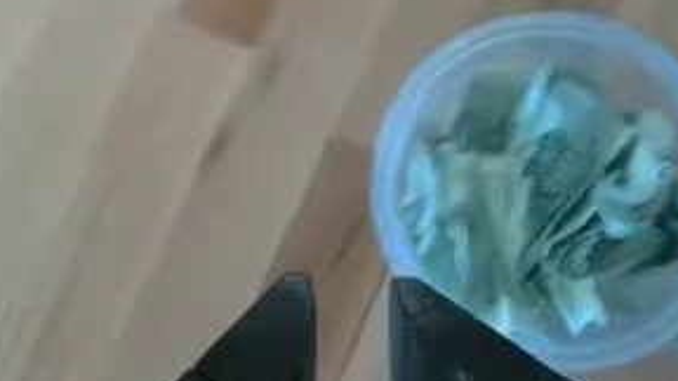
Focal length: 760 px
distance from camera to point (662, 363)?
299 mm
How far is point (184, 154) located from point (180, 137)?
7 mm
Which is the closer of the two, point (436, 349) or point (83, 59)?
point (436, 349)
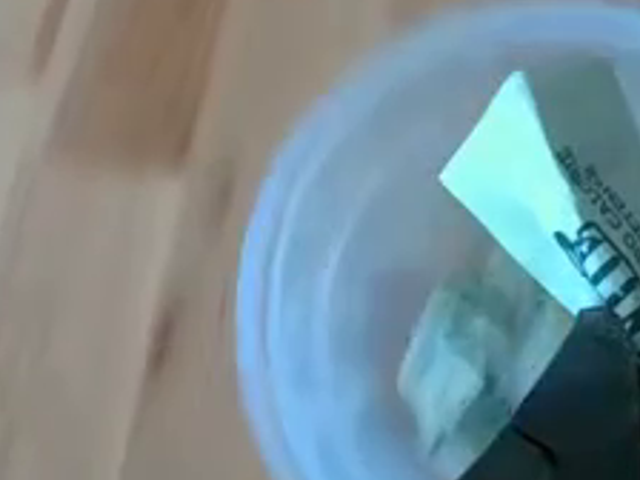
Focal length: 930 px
distance from camera to point (544, 472)?
66 mm
How far is point (178, 147) located from point (410, 187)?
102 mm
Which is the closer of the two, point (98, 378) or point (410, 187)?
point (410, 187)
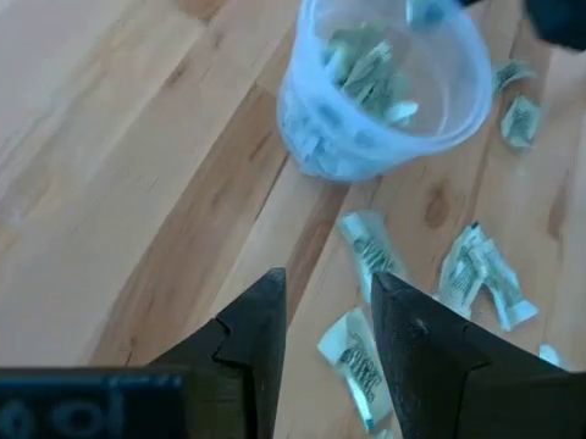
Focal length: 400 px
distance from camera to point (329, 400)?
216 mm
How far is point (329, 400) located from point (359, 356)?
29 mm
Which is the closer of the two, point (304, 417) or point (260, 77)?
point (304, 417)
